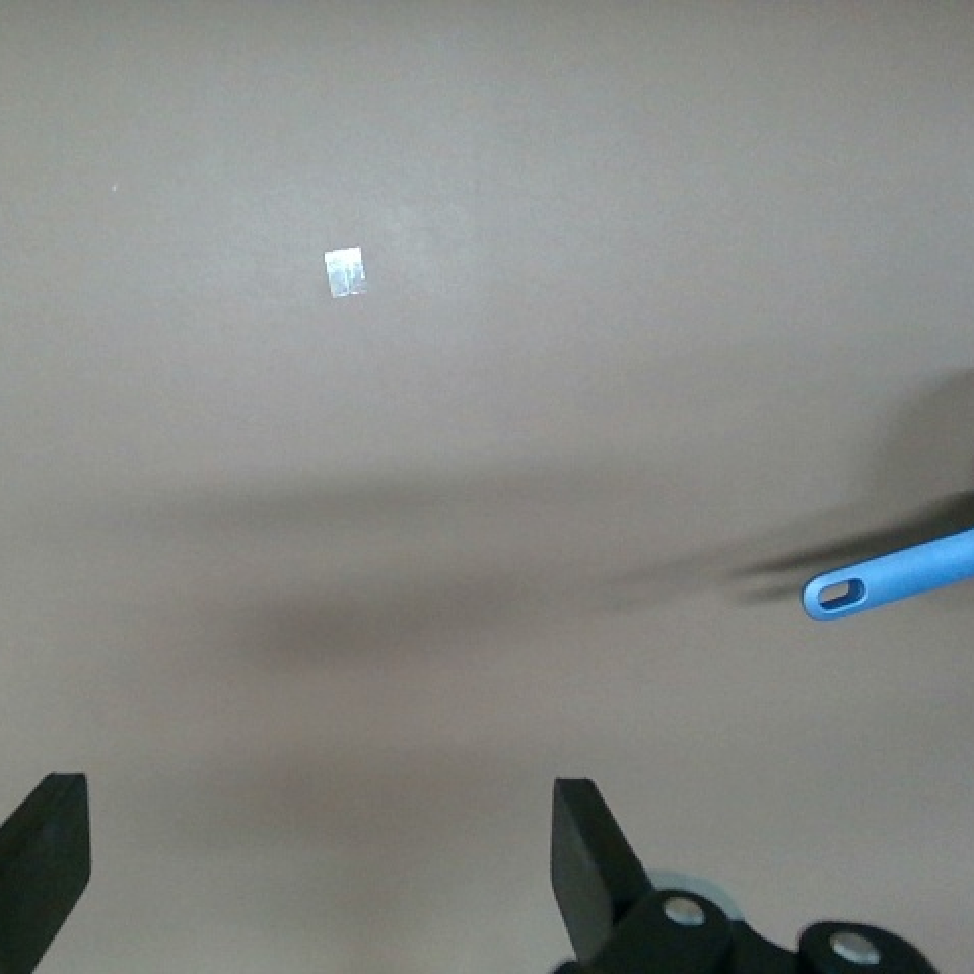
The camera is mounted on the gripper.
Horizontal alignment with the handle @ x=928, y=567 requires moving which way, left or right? Right
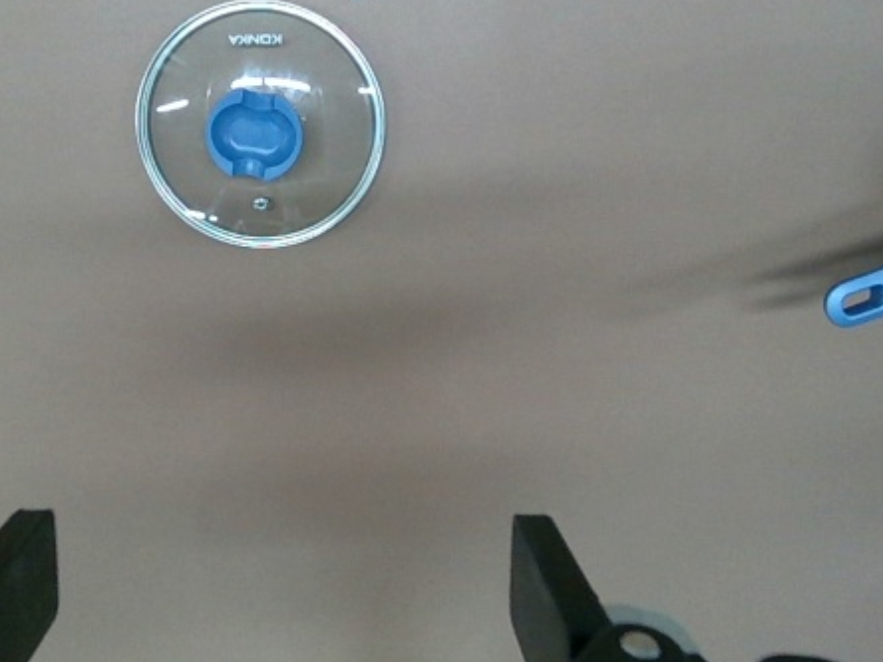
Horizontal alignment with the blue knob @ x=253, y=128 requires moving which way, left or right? Left
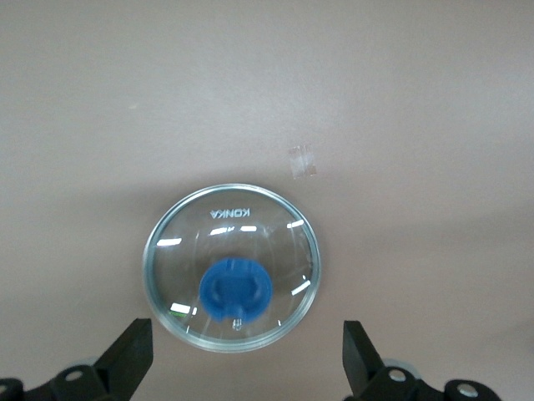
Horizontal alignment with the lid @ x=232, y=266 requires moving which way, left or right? Left
